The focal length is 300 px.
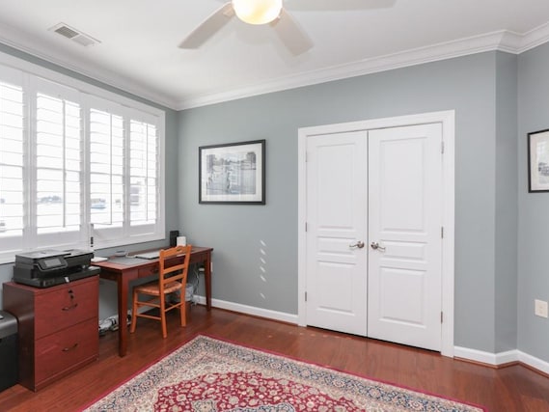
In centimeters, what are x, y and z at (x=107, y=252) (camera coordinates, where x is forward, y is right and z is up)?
(316, -177, -49)

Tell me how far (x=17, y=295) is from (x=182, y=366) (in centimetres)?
133

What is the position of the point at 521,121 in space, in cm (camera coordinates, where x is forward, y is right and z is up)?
(254, 205, 70)

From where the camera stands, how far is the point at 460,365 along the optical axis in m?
2.51

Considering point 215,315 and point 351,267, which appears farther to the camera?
point 215,315

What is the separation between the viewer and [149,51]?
269cm

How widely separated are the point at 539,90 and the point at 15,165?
4.22m

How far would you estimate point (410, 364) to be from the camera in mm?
2509

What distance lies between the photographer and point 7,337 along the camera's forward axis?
209 cm

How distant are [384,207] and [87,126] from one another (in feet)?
9.79

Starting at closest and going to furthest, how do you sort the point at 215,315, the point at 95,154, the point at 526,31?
the point at 526,31
the point at 95,154
the point at 215,315

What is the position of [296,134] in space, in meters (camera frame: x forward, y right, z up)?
(3.25, 0.24, 0.77)

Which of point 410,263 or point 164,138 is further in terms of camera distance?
point 164,138

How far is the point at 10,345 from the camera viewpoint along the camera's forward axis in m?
2.10

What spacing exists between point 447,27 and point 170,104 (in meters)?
3.11

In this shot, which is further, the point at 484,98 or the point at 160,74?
the point at 160,74

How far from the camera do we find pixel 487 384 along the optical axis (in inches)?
88.4

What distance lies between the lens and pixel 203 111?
3851mm

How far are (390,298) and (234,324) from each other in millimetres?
1635

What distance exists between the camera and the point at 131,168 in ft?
11.2

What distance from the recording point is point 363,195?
2928 millimetres

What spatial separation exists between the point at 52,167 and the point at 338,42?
272cm

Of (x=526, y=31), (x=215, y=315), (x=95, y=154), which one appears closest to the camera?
(x=526, y=31)
